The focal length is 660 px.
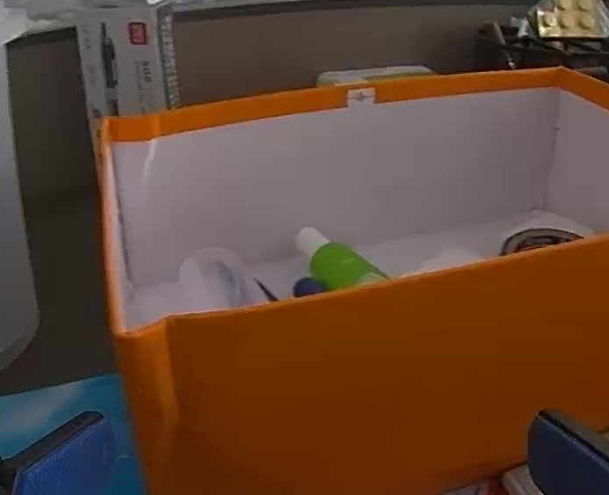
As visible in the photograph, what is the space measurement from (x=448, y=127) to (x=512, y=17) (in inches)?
8.70

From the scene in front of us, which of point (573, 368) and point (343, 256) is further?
point (343, 256)

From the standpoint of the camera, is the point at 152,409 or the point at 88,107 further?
the point at 88,107

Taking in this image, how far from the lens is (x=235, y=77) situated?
1.658 ft

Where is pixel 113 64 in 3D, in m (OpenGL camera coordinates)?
(-0.133, 0.127, -0.433)

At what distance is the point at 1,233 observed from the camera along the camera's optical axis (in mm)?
296

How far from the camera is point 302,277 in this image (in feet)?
1.22

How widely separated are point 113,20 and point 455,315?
336mm

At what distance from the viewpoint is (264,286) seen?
0.37 meters

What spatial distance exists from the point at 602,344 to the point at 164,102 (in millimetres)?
325

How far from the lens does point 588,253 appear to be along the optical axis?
192 millimetres

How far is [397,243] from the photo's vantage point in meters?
0.40

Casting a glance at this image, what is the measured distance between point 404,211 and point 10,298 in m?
0.23

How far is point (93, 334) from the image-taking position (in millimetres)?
338

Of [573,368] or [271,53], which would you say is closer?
[573,368]

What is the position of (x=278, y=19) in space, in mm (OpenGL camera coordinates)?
(-21, 178, -492)

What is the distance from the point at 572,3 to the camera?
0.53 m
